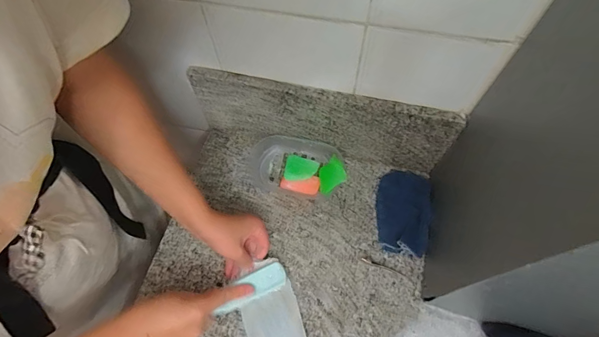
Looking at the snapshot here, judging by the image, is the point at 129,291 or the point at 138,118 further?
the point at 129,291

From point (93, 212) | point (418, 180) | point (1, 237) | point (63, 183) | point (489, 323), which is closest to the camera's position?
point (1, 237)

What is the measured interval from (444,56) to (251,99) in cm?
27.5

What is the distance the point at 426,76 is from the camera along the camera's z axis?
0.402 metres

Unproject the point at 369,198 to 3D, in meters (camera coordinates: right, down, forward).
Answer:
(0.120, 0.052, 0.553)

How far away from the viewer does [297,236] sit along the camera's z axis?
0.523 meters

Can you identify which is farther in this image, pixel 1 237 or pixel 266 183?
pixel 266 183

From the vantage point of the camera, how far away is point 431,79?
1.321 ft

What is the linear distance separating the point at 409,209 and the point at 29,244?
477mm

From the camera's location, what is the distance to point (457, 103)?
429 mm

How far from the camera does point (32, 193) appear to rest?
267mm

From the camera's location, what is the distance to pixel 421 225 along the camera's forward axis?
505mm

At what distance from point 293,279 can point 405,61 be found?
0.345m

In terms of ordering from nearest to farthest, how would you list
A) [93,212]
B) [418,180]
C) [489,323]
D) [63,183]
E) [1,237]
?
1. [1,237]
2. [63,183]
3. [93,212]
4. [489,323]
5. [418,180]

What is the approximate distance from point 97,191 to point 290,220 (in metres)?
0.277

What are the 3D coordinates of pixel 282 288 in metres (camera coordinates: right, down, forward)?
(-0.025, 0.179, 0.479)

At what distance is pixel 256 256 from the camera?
48.4cm

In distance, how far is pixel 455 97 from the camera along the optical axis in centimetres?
41.8

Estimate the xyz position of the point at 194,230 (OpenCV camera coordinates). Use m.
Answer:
(-0.141, 0.083, 0.432)

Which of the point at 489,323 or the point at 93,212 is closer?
the point at 93,212

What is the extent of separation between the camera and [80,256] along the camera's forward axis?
372 mm

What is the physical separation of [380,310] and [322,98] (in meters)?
0.320

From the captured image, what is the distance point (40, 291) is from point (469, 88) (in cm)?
53.5
